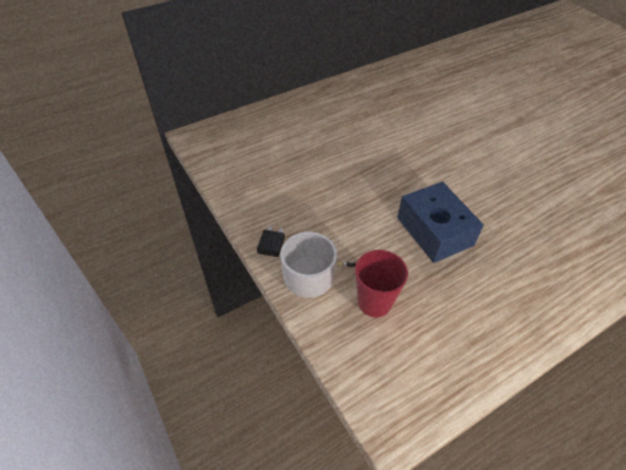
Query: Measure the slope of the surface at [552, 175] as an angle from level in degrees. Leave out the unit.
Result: 0
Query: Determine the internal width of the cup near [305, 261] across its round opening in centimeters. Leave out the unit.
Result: 8.7
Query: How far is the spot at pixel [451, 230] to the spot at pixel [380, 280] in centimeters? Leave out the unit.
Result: 16.0
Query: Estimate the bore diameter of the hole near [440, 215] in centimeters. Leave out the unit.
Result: 4.0
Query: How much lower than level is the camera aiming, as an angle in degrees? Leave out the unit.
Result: 51
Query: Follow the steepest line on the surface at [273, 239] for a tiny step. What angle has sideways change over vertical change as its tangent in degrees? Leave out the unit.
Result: 89
